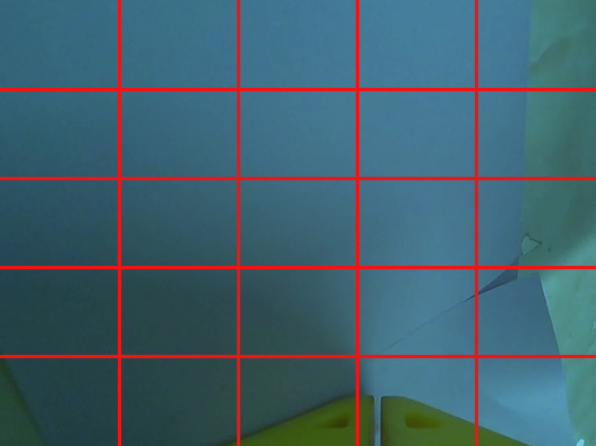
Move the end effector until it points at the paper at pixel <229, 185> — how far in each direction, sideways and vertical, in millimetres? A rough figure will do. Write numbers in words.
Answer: nineteen millimetres to the left; fifty millimetres up
